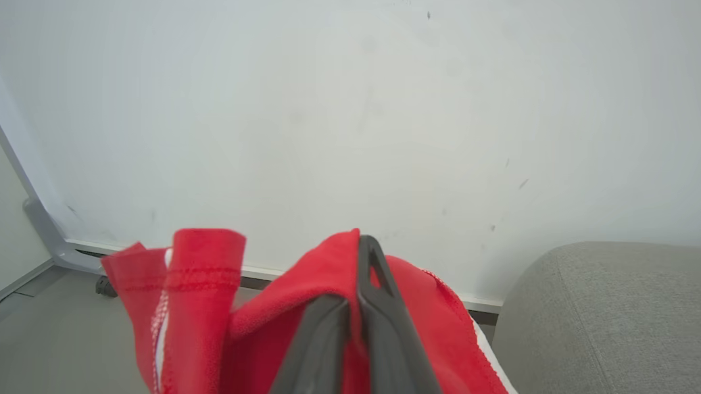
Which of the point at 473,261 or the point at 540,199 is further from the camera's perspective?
the point at 473,261

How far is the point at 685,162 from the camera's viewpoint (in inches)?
17.99

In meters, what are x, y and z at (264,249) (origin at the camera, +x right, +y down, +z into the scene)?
(-0.199, 0.122, 0.760)

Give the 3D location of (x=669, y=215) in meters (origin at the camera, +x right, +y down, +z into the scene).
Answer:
(0.531, 0.027, 0.493)

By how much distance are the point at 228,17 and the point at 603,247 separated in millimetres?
655

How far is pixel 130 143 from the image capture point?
0.723 m

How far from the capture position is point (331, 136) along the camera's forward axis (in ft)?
1.961

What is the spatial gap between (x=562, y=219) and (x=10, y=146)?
117.1cm

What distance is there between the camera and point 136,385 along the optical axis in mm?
607

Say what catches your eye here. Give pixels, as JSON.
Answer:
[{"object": "red cloth", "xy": [199, 292]}]

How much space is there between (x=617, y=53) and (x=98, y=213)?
111.5 cm

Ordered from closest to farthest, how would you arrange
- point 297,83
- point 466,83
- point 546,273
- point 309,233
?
point 546,273 < point 466,83 < point 297,83 < point 309,233

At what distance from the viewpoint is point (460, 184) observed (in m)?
0.571

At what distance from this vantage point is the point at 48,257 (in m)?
0.836

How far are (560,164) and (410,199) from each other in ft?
0.828

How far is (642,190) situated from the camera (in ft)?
1.609

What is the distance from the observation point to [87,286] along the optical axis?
0.864 meters

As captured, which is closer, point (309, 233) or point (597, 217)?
point (597, 217)
